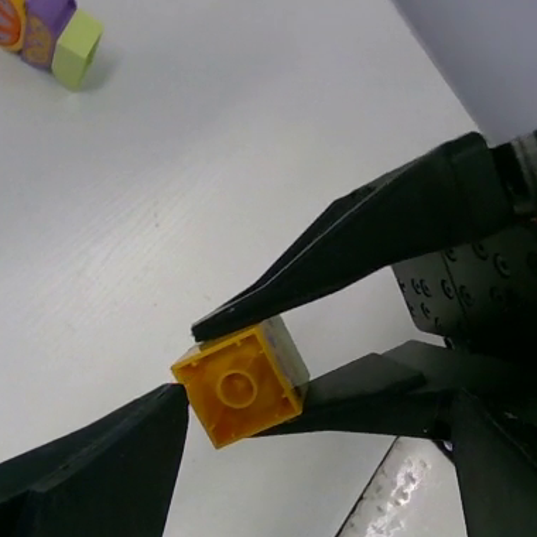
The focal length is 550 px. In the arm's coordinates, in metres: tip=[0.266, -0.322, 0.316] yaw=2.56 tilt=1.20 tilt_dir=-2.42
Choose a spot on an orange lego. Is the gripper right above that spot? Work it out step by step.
Orange lego: pixel (243, 380)
Where the gripper would land: (315, 396)
Gap right in the picture: about -0.005 m
Gap up in the picture: about 0.009 m
Picture right, in the arm's axes = (cos(yaw), sin(yaw)) = (cos(2.56), sin(2.56)) = (-0.836, 0.549)
Picture up, in the arm's axes = (-sin(yaw), cos(yaw)) = (-0.549, -0.836)
Move = gap right * picture right + gap up * picture up = -0.005 * (-0.836, 0.549) + 0.009 * (-0.549, -0.836) = (-0.001, -0.010) m
Target = tip + move = (0.266, -0.322) + (-0.001, -0.010) = (0.265, -0.332) m
Length of the move = sqrt((-0.001)^2 + (-0.010)^2) = 0.010 m
Lined up (within 0.02 m)? 0.010 < 0.02, so yes
